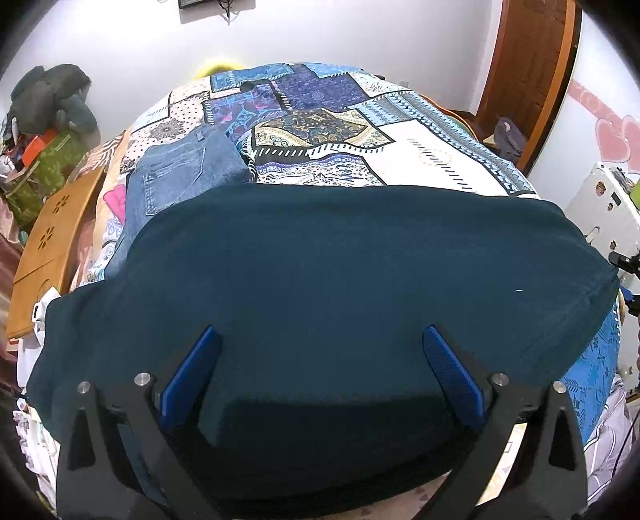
Which is at a greater distance from the camera, the spot at pixel (317,253) or the spot at pixel (129,168)? The spot at pixel (129,168)
Tell me how far into the scene the spot at pixel (149,111) sits, measured from the camera. 50.5 cm
Which one's nearer, the spot at pixel (246,443) or the spot at pixel (161,314)? The spot at pixel (246,443)
Could you estimate how far the spot at pixel (343,223) is from the camera? 18.1 cm
Please determine how far apart the spot at pixel (161,314) and the spot at pixel (343,223) are. 14.2 cm
Distance between the spot at pixel (317,253) and the spot at pixel (149,111) please 75.9 cm
The spot at pixel (164,286) closer than 9 cm to the lens? Write 1 for yes and 0 for no. 0
